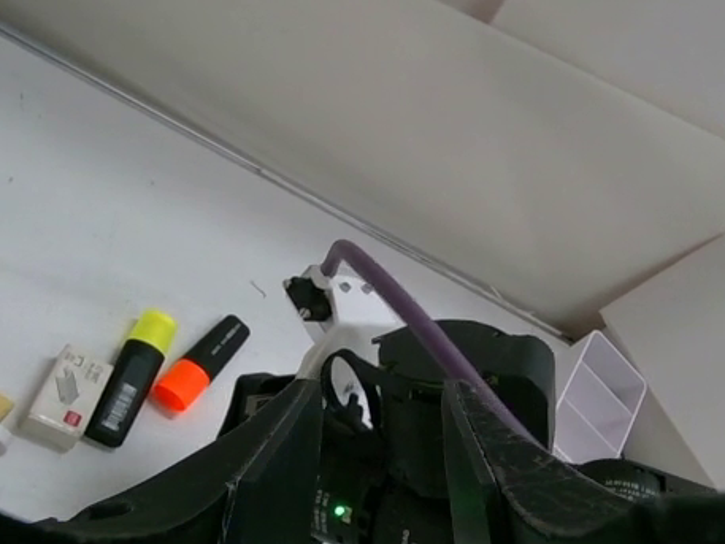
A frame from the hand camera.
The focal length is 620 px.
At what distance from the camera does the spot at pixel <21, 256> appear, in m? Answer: Around 0.417 m.
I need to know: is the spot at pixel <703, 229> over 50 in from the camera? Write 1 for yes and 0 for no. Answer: 0
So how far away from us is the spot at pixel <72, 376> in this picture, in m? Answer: Roughly 0.370 m.
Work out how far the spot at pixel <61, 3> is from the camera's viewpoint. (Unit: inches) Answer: Approximately 22.5 in.
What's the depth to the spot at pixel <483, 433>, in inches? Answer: It's 4.0 in away.
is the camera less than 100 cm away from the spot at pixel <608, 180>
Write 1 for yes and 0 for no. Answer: 1
